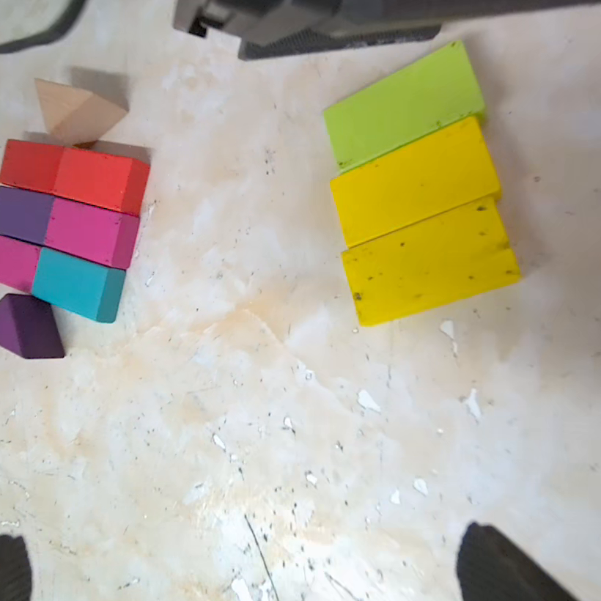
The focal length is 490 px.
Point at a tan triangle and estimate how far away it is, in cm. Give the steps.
Location: (81, 108)
Opposite edges: (68, 145), (82, 90)
Apparent size = √((82 − 68)² + (145 − 90)²) = 57 px
Physical size ≈ 3.5 cm
Depth = focal length × physical size ÷ apparent size = 490 × 3.5 ÷ 57 = 30.1 cm
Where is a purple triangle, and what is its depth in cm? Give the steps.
Location: (20, 330)
Opposite edges: (13, 352), (39, 300)
Apparent size = √((39 − 13)² + (352 − 300)²) = 58 px
Physical size ≈ 3.5 cm
Depth = focal length × physical size ÷ apparent size = 490 × 3.5 ÷ 58 = 29.6 cm
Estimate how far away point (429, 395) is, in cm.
19.8
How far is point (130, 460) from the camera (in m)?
0.271
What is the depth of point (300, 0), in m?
0.096
